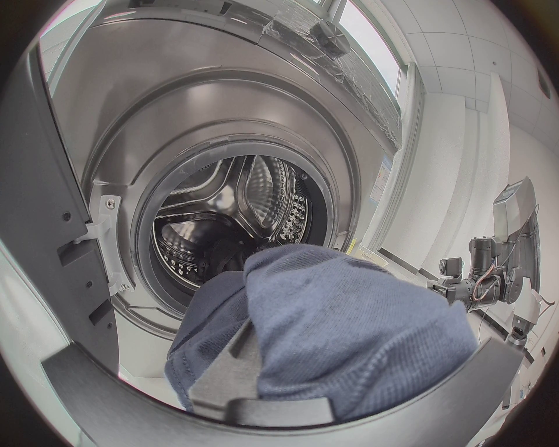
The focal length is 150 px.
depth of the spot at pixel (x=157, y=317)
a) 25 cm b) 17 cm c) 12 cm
b)

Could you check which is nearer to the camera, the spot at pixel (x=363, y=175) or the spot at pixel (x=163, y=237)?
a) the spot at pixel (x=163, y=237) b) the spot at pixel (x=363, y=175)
b)

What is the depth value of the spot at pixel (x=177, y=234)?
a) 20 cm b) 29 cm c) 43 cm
c)

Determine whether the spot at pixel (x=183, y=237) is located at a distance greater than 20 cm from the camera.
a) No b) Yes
b)

